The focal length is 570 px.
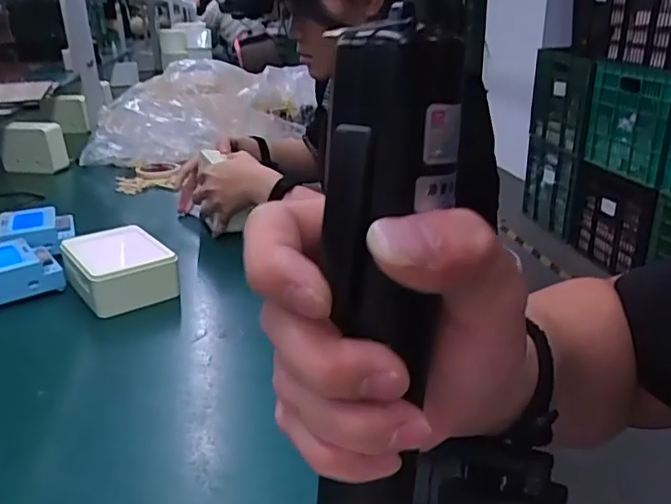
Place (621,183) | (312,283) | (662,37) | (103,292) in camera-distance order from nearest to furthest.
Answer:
(312,283) → (103,292) → (662,37) → (621,183)

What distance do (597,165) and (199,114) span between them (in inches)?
63.33

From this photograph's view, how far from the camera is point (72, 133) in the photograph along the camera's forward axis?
5.509ft

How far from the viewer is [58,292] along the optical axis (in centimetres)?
70.1

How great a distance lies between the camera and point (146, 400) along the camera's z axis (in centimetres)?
51.8

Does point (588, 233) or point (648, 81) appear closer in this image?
point (648, 81)

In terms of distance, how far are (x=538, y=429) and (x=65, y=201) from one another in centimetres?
123.5

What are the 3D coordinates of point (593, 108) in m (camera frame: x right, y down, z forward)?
(0.970, -0.541, 2.204)

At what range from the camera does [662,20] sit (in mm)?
1793

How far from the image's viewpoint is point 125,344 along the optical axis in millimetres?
608

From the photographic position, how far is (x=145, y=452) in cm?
45.4

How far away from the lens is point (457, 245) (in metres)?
0.152

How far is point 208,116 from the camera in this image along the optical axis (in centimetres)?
137.4

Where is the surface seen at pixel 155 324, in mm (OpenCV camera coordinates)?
(-204, 82, 646)

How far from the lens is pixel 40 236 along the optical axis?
77.5cm

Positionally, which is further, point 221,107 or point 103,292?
point 221,107

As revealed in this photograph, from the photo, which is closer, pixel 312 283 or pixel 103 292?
pixel 312 283

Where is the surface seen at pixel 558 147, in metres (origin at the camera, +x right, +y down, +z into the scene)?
(0.978, -0.459, 2.563)

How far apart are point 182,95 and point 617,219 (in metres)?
1.616

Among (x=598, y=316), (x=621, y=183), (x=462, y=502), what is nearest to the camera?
(x=462, y=502)

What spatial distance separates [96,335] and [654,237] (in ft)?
6.100

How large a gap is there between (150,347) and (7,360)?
0.451 ft

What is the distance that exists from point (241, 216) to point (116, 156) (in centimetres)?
52.8
